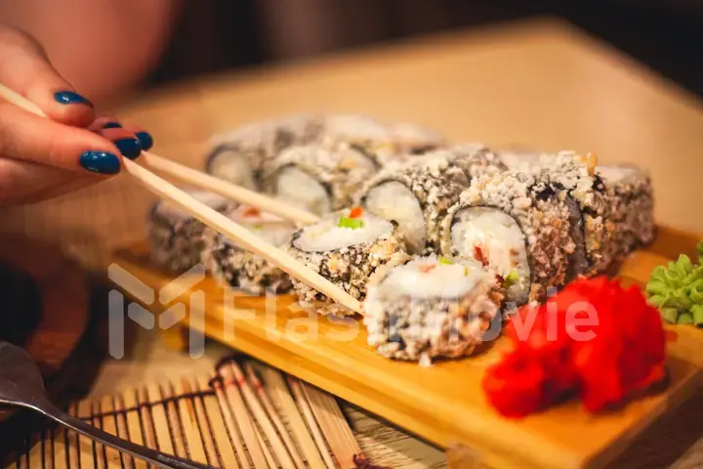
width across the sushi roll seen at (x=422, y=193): 0.043 m
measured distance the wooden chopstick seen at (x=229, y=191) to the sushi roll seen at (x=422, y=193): 0.072 m
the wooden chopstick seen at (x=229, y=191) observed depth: 0.404 m
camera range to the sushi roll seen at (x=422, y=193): 0.390 m
